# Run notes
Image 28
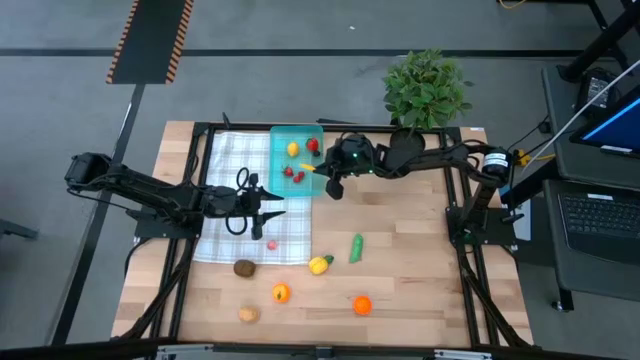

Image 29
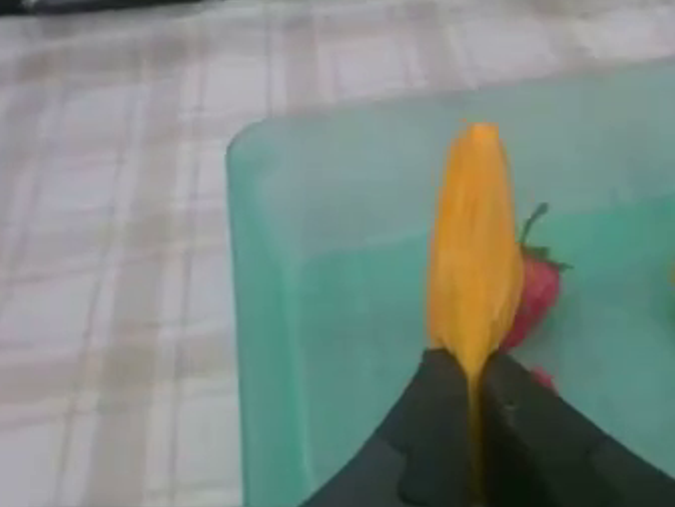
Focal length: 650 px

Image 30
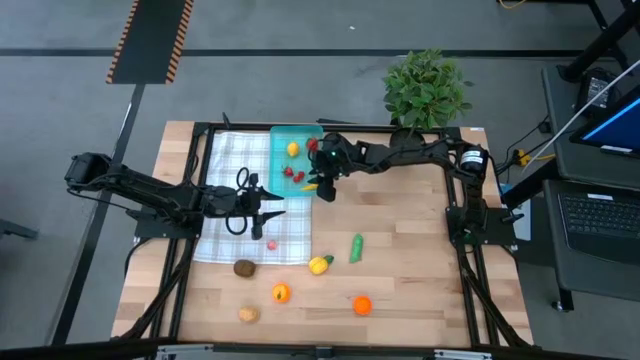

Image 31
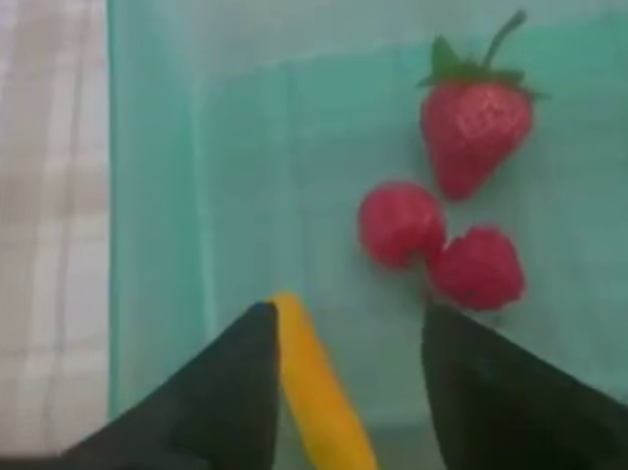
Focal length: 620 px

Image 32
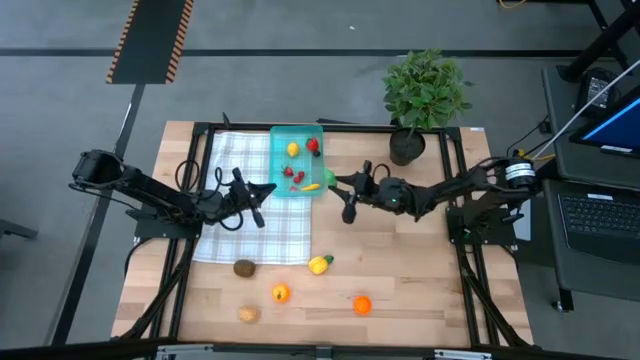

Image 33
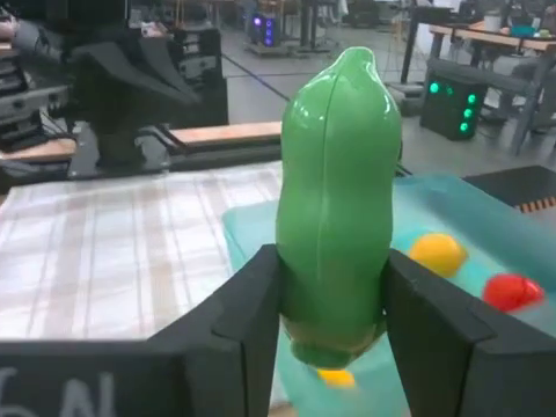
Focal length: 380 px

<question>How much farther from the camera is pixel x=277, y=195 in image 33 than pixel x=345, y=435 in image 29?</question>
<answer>25.9 centimetres</answer>
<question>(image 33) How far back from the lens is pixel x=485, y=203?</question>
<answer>36.3 centimetres</answer>
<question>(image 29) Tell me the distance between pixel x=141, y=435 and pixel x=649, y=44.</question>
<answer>33.7 centimetres</answer>
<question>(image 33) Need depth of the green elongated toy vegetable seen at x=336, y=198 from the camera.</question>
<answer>9.1 centimetres</answer>
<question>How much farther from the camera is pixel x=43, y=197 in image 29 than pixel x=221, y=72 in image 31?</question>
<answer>10.9 centimetres</answer>
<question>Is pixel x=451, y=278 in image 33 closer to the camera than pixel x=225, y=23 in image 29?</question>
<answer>yes</answer>
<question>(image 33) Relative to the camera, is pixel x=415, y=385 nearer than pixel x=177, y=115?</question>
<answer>yes</answer>
